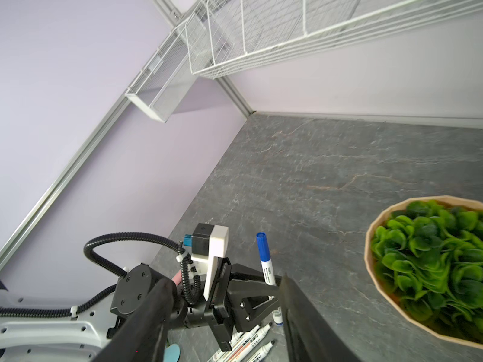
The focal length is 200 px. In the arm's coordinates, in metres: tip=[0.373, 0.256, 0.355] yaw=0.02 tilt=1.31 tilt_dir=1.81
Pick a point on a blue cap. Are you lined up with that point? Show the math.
Blue cap: pixel (261, 236)
Going straight down, the gripper lands at: (376, 349)
Gap right in the image ≈ -0.049 m
Gap up in the image ≈ 0.097 m
Image right, in the arm's axes = (cos(yaw), sin(yaw)) = (cos(0.02), sin(0.02)) = (1.000, 0.020)
Image up, in the arm's axes = (-sin(yaw), cos(yaw)) = (-0.020, 1.000)
Move = gap right × image right + gap up × image up = -0.049 × (1.000, 0.020) + 0.097 × (-0.020, 1.000) = (-0.051, 0.096) m
Target = tip + move = (0.373, 0.256) + (-0.051, 0.096) = (0.322, 0.352) m
Length of the move = √((-0.051)² + 0.096²) = 0.109 m
Lined up (within 0.02 m)? 0.109 ≥ 0.02, so no
